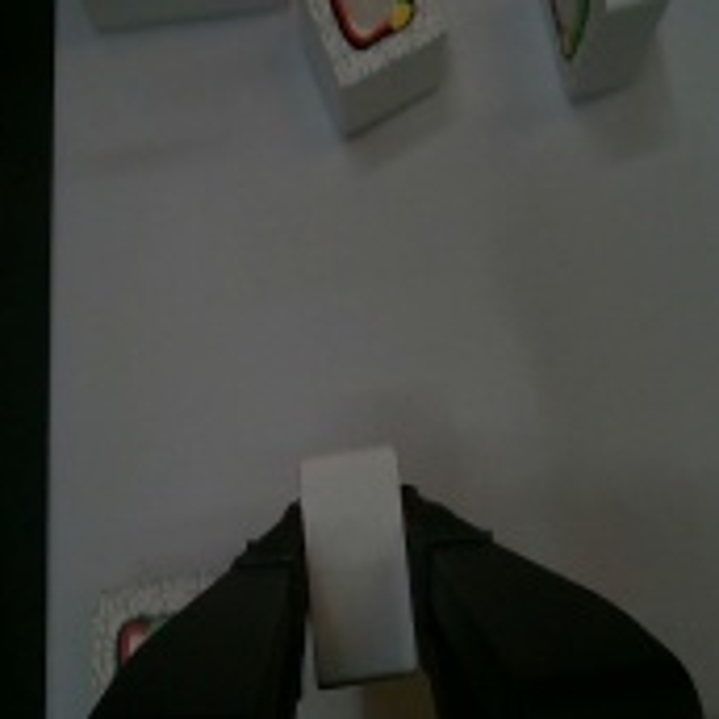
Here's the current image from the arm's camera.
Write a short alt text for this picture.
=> A dark robotic gripper holds a pale block above a light surface with other blocks scattered around.
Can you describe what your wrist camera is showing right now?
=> I'm looking down at a dim, pale surface with a dark strip along the left side. My dark gripper fingers are holding a plain, light-coloured block. A few other blocks sit around it, some with speckled faces and colourful markings, and several are cut off by the edges of the view.
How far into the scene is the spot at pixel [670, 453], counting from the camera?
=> ~185 millimetres
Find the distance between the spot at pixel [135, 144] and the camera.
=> ~203 millimetres
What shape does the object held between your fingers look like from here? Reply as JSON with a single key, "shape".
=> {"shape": "rectangular block"}
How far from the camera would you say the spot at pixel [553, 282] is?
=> ~194 millimetres
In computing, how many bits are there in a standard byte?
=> Eight bits
